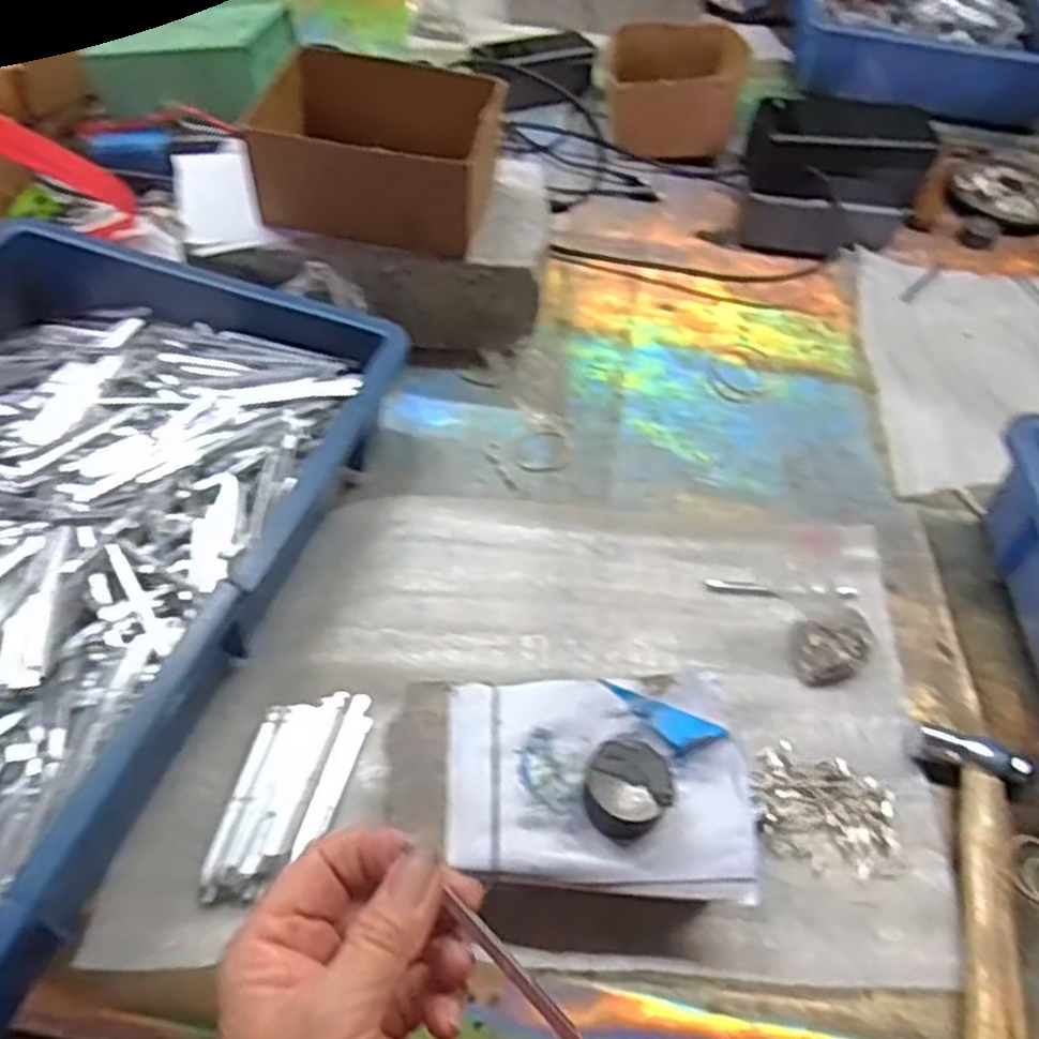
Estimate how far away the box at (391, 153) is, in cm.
57.3
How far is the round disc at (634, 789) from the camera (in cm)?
38.4
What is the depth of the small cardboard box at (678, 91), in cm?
84.6
